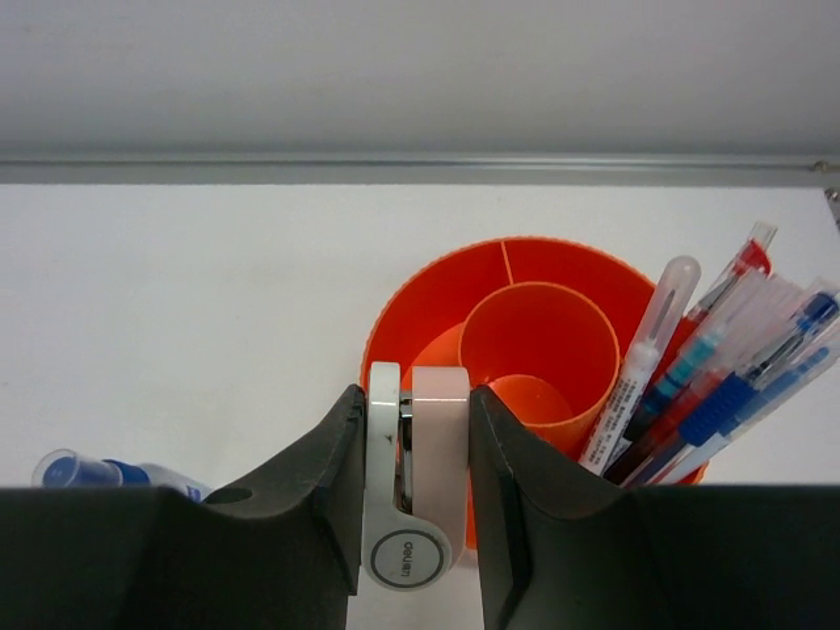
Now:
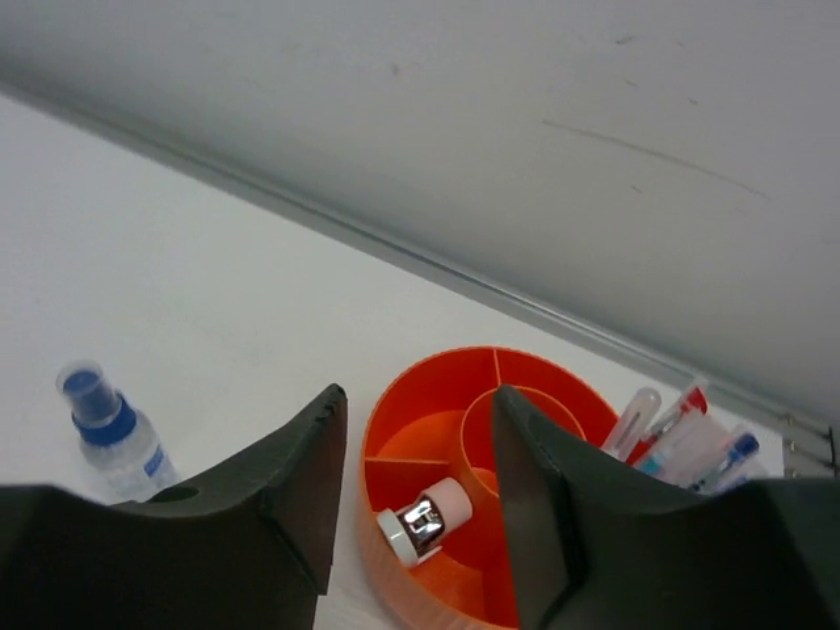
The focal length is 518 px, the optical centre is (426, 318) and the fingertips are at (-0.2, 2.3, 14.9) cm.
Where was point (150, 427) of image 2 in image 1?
[168, 471]
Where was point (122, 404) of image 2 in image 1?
[122, 470]
